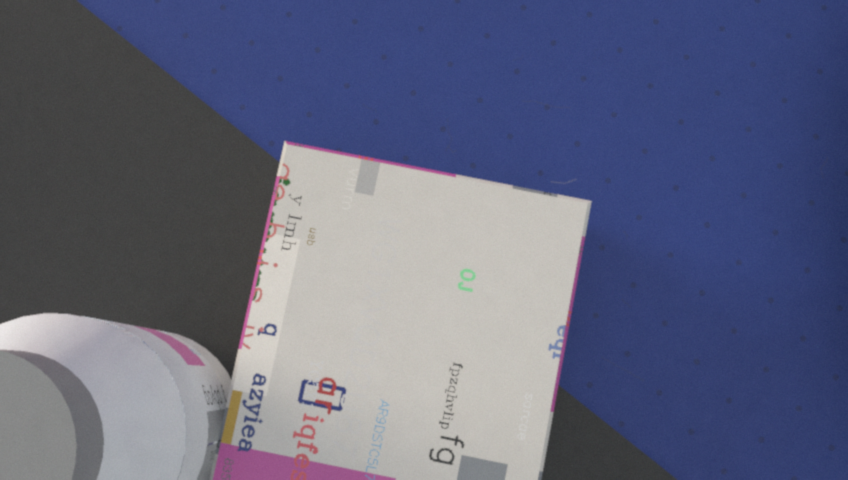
Q1. Taking depth into account, what's the distance between the spot at (104, 134) and the spot at (325, 236)? Give it in inches. Round it. Return JSON.
A1. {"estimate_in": 3}

Q2. Taking depth into account, what's the distance between the spot at (195, 226) and the spot at (198, 440)? Give it in inches. Round it. Return JSON.
A2. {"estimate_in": 3}

Q3. Taking depth into account, what's the distance between the spot at (39, 223) and the spot at (285, 147)? Give it in inches. Round it. Return JSON.
A3. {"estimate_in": 3}

Q4. What's the camera's distance to the spot at (285, 147)? Give it in inches. Round it. Return JSON.
A4. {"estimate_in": 9}

Q5. From the viewpoint of this shot, is the spot at (325, 236) under 14 inches away? Return JSON.
A5. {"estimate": true}

Q6. How far away from the viewer does the spot at (554, 298) sit? Give it in inches. Round it. Return JSON.
A6. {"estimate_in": 9}

Q7. Please tell me the depth of the spot at (104, 134) as seen from the camera. Give it in inches. Round it. Return JSON.
A7. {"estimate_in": 10}

